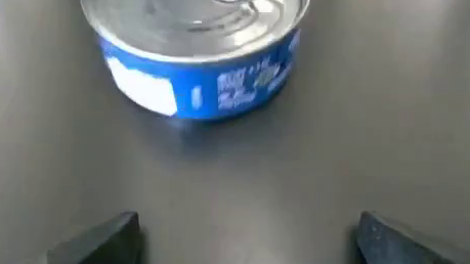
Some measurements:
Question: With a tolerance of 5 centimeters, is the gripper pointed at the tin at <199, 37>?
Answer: no

